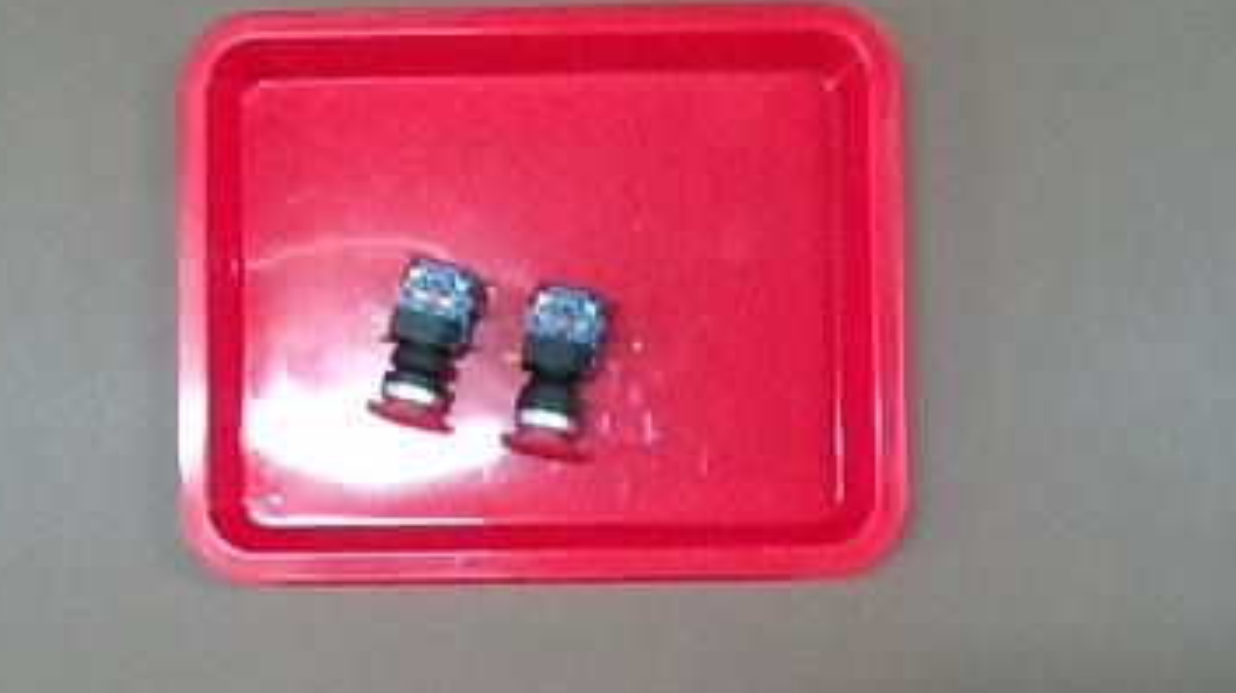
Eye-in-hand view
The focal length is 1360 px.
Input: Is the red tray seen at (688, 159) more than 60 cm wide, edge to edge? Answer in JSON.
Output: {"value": false}
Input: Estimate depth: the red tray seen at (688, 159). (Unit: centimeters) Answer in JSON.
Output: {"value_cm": 65.1}
